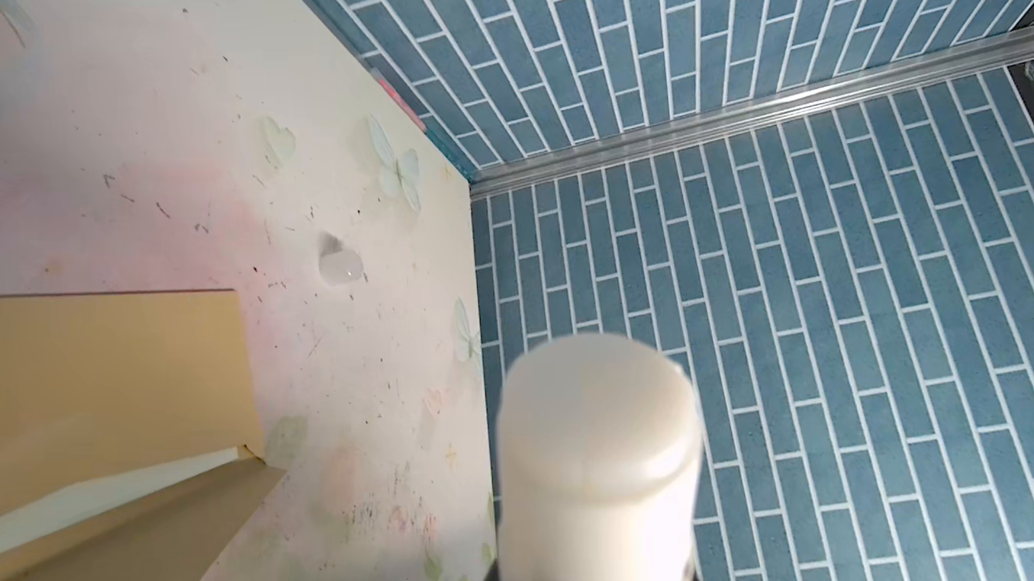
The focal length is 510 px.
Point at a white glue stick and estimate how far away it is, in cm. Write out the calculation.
Location: (628, 449)
Edge pixels: (503, 513), (692, 513)
Size in pixels = 692 - 503 = 189 px
Actual size ≈ 2.2 cm
Depth = focal length * actual size / size in pixels = 510 * 2.2 / 189 = 5.9 cm
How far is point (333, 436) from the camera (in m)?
0.41
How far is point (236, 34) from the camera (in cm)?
39.1
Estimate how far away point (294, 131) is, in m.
0.43
